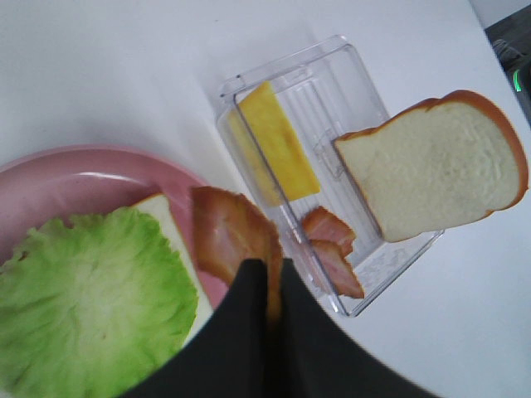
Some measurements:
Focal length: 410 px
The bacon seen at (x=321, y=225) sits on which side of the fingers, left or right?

right

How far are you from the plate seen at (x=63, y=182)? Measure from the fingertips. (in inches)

7.7

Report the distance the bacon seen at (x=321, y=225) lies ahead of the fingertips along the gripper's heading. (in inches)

8.5

